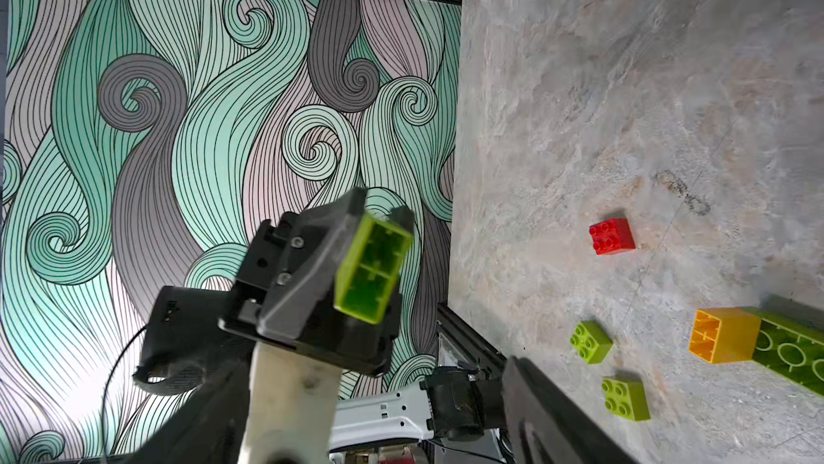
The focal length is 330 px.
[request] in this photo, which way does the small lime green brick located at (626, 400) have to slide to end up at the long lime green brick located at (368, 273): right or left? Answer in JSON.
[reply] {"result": "left"}
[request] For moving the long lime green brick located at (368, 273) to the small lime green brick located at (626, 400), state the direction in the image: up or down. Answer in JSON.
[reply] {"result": "down"}
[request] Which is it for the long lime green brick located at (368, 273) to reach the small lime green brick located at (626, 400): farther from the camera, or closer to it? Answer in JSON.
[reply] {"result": "farther"}
